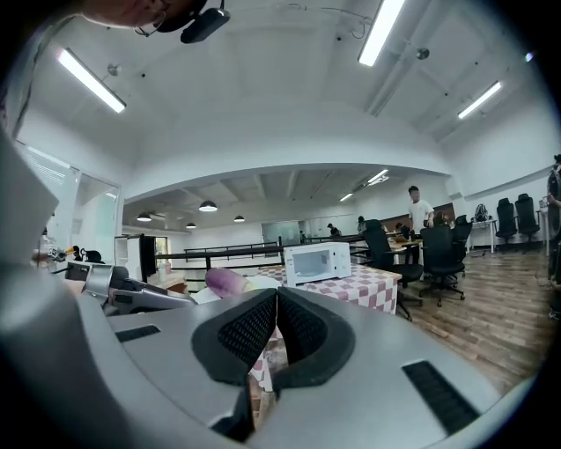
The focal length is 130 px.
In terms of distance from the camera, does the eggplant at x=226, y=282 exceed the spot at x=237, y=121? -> nope
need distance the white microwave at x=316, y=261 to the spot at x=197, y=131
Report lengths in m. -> 2.81
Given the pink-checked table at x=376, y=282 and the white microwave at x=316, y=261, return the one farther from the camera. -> white microwave
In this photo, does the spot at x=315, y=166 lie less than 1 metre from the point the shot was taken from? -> nope
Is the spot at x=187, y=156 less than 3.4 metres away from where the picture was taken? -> yep
